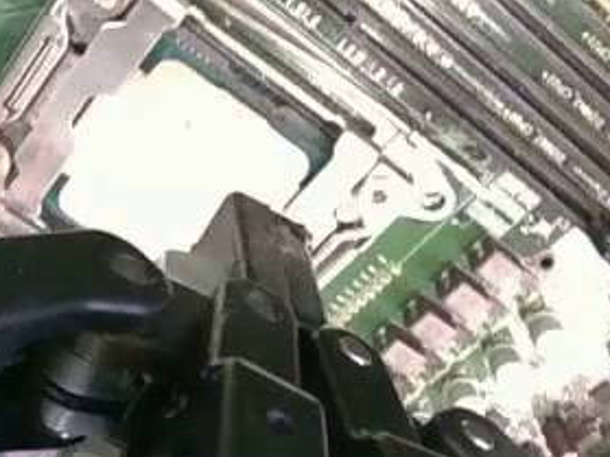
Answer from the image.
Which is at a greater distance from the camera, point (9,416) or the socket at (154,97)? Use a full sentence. Of point (9,416) and the socket at (154,97), the more remote from the camera is the socket at (154,97).
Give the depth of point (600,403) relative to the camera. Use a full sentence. The distance between the lens and point (600,403) is 9.1 in.
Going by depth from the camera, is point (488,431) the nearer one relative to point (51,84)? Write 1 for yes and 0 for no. 1
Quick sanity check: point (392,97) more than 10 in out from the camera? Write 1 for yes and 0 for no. 0
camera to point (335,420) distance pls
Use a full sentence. Point (335,420) has a depth from the camera of 4.3 in.
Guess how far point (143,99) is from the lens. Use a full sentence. From where the picture was taken, point (143,99) is about 6.9 in away.
